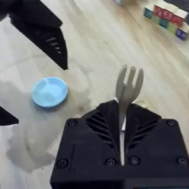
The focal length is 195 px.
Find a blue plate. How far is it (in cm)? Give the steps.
Location: (50, 91)
Edges: (31, 93), (68, 93)
Span in the image = 68 - 31 = 37 px
Physical span ≈ 8.1 cm
Distance = focal length * physical span / span in the image = 195 * 8.1 / 37 = 42.7 cm
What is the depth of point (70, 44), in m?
0.53
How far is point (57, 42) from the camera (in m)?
0.28
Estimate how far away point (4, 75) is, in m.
0.47
